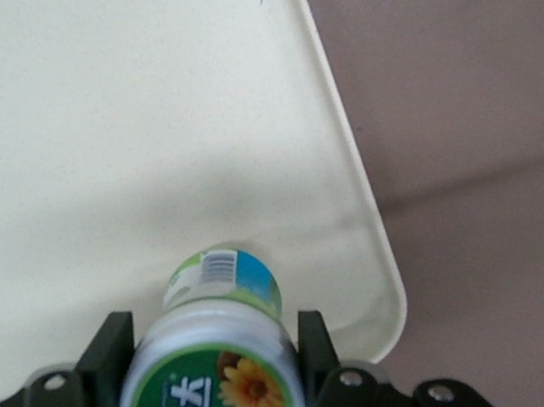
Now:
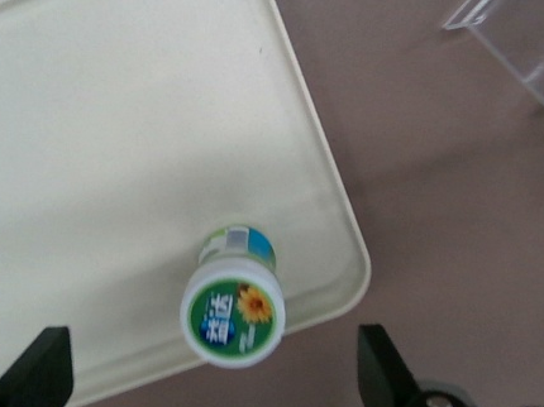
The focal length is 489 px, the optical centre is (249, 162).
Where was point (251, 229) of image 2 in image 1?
[240, 252]
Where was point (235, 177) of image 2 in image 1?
[222, 176]
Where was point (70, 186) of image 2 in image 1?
[0, 181]
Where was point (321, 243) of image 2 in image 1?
[339, 272]
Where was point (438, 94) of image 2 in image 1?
[511, 67]
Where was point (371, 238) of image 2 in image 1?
[409, 267]
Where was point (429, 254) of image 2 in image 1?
[490, 293]
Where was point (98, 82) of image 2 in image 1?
[39, 40]
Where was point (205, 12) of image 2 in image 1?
out of view
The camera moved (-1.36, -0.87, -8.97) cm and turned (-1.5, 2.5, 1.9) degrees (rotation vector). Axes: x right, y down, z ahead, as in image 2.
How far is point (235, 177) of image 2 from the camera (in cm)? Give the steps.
Match in image 1: (222, 176)
Lens distortion: small
Corrected for the turn = (222, 176) rotated by (1.5, -2.5, -1.9) degrees = (201, 164)
Disparity in x = 201 - 235 = -34 px
Pixels from centre = 201 - 249 = -48 px
Depth = (focal length * move right - pixels from centre * move ahead) / disparity = (489 * (-1.36) - (-48) * (-8.97)) / (-34) = (-665.04 - 430.56) / (-34) = -1095.6 / (-34) = 32.2 cm
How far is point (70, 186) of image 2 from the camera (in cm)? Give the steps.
Match in image 1: (0, 181)
Lens distortion: small
Corrected for the turn = (0, 181) rotated by (1.5, -2.5, -1.9) degrees = (-27, 177)
Disparity in x = -27 - 70 = -97 px
Pixels from centre = -27 - 249 = -276 px
Depth = (focal length * move right - pixels from centre * move ahead) / disparity = (489 * (-1.36) - (-276) * (-8.97)) / (-97) = (-665.04 - 2475.72) / (-97) = -3140.76 / (-97) = 32.4 cm
